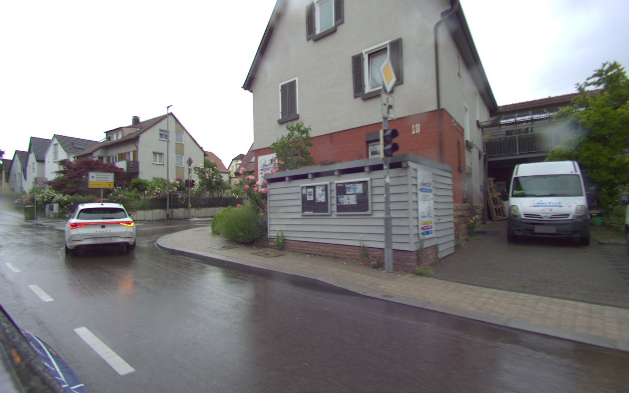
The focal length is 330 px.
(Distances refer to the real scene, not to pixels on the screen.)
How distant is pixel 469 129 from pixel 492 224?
4.30 metres

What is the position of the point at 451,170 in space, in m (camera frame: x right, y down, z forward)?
(3.97, -0.67, 9.12)

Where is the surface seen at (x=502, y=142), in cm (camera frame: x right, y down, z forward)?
(931, -248, 1583)

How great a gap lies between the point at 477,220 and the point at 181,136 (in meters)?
34.9

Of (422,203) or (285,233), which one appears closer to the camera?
(422,203)

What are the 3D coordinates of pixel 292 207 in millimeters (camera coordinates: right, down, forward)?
(-475, 330, 9003)

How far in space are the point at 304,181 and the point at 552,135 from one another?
41.9 feet

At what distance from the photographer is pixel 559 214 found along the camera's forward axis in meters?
8.82

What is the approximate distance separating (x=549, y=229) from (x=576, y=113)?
7.48 metres

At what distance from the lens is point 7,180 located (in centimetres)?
6500

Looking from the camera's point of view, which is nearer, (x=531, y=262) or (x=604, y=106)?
(x=531, y=262)

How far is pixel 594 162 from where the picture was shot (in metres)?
12.2

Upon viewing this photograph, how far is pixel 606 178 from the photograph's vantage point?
12.2 m

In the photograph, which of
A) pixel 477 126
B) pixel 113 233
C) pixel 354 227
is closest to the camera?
pixel 354 227

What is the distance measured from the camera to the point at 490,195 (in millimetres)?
15746

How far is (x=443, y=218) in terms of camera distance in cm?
824

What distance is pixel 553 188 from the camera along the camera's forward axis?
10.6 metres

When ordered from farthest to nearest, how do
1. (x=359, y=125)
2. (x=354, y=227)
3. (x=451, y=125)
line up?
(x=359, y=125) > (x=451, y=125) > (x=354, y=227)

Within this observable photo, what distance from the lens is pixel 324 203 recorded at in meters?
8.20

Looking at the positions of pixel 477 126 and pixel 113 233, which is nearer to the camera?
pixel 113 233

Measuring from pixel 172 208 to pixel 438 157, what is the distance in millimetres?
21009

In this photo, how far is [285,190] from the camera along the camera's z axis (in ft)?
30.1

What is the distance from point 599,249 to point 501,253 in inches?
93.9
